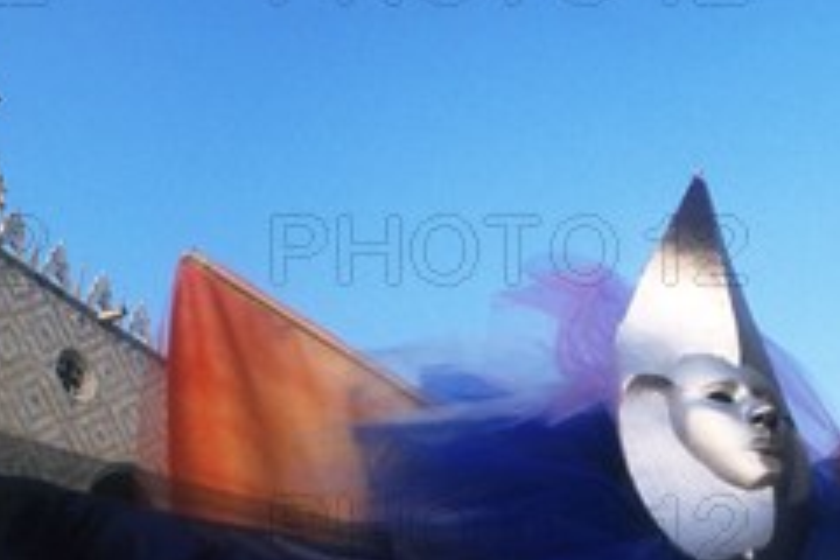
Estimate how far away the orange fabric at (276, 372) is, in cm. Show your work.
Endpoints: (205, 256), (205, 512)
Real size: about 30.8 cm
Apparent size = 512 - 256 = 256 px
Focal length: about 1360 px
Depth = focal length * real size / apparent size = 1360 * 30.8 / 256 = 163.6 cm
